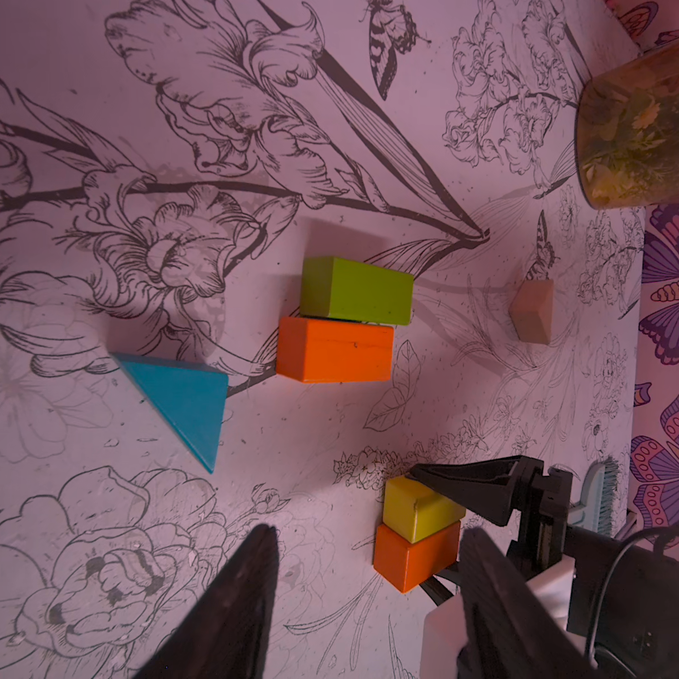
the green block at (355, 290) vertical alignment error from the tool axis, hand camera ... Up 1.5 cm.
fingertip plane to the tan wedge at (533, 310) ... 25.8 cm.
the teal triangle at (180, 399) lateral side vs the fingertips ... Left.
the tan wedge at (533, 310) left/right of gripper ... Right.
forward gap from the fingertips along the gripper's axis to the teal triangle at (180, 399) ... 6.1 cm.
